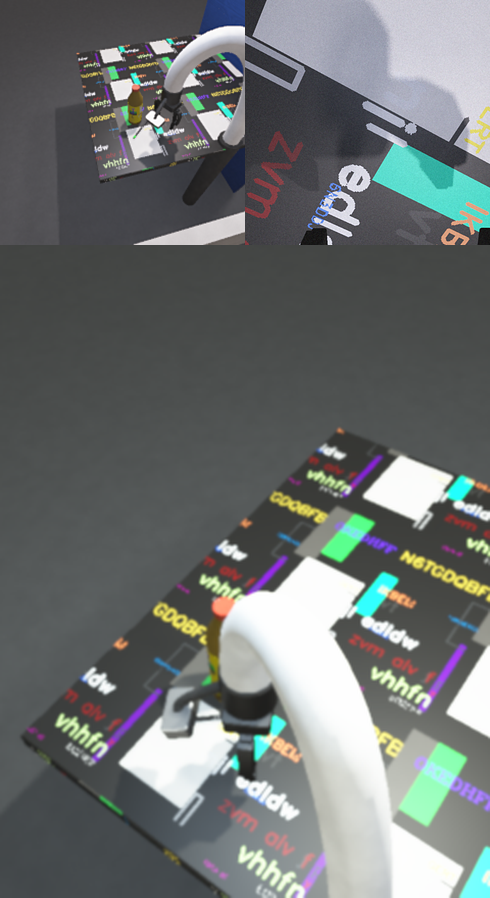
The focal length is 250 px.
The distance from the camera to pixel 481,46 comes out to 12.3 centimeters.
The range from the camera to pixel 366,98 is 13.2 centimeters.
Along the camera's viewing axis, pixel 386,192 is 14.6 centimeters out.
Straight-line distance, pixel 413,100 to pixel 314,28: 6.1 centimeters.
In camera coordinates, pixel 421,218 has a depth of 15.0 centimeters.
From the viewpoint of this photo, pixel 413,100 is 13.1 centimeters away.
